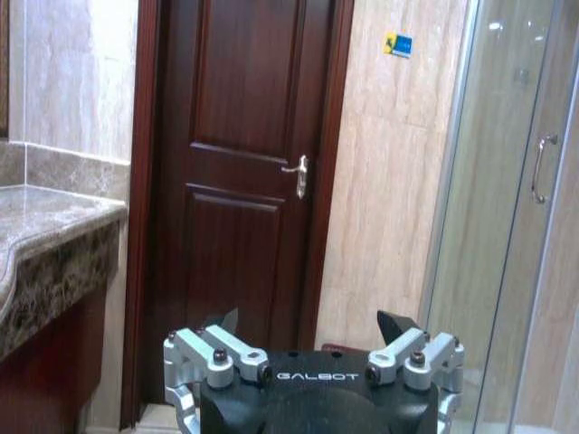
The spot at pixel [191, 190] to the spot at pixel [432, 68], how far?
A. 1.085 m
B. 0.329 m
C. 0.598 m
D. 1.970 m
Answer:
A
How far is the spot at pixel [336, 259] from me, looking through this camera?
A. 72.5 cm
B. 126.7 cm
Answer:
B
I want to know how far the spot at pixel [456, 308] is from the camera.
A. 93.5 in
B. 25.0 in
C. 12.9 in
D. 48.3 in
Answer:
D
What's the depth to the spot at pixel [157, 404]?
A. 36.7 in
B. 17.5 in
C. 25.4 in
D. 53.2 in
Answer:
D
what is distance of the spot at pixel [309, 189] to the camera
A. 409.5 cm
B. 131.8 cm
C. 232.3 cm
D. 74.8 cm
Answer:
B
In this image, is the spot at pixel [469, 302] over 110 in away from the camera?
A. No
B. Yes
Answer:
A
